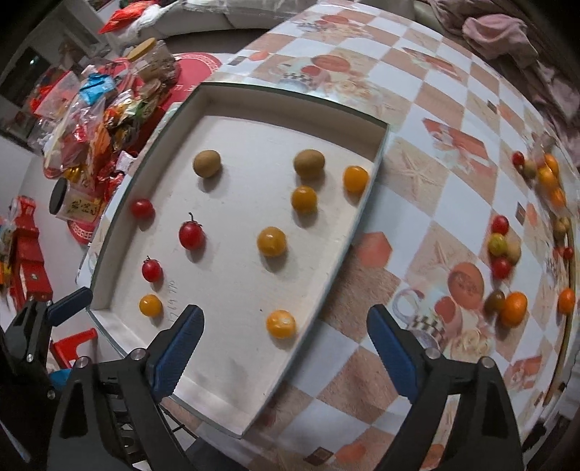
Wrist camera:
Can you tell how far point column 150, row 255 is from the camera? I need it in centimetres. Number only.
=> 19.8
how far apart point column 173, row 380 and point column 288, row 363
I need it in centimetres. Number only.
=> 8.5
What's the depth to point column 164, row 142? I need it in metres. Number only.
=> 0.196
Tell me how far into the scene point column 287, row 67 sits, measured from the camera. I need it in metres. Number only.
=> 0.220
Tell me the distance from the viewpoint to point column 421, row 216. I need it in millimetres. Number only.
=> 172
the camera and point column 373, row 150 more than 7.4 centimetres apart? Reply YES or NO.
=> YES
